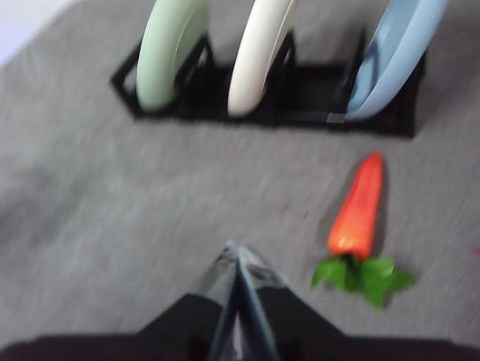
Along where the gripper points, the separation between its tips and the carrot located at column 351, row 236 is 21.0 cm.
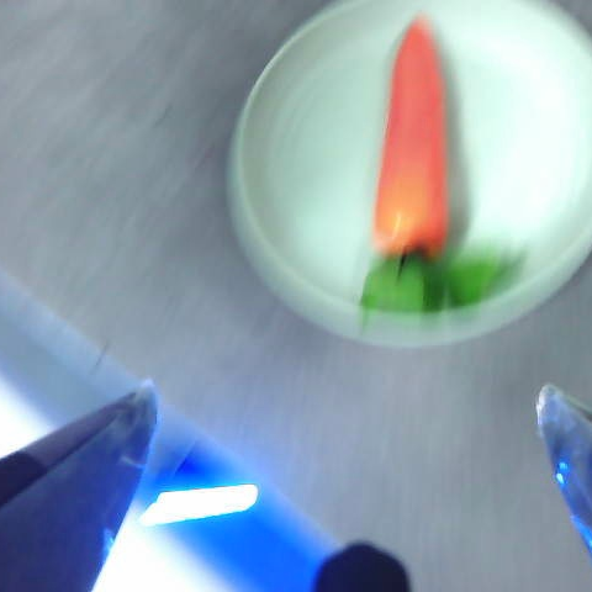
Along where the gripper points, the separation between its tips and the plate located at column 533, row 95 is 20.2 cm.
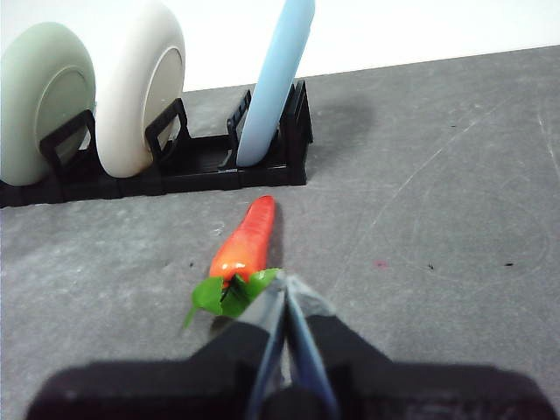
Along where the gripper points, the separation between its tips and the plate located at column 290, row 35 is 24.7 cm.
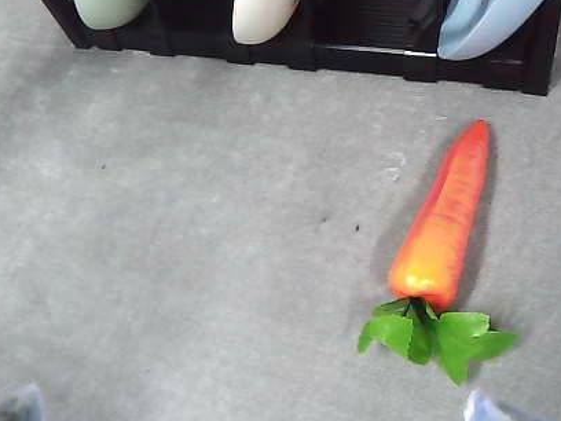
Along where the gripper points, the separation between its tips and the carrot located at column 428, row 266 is 21.7 cm.
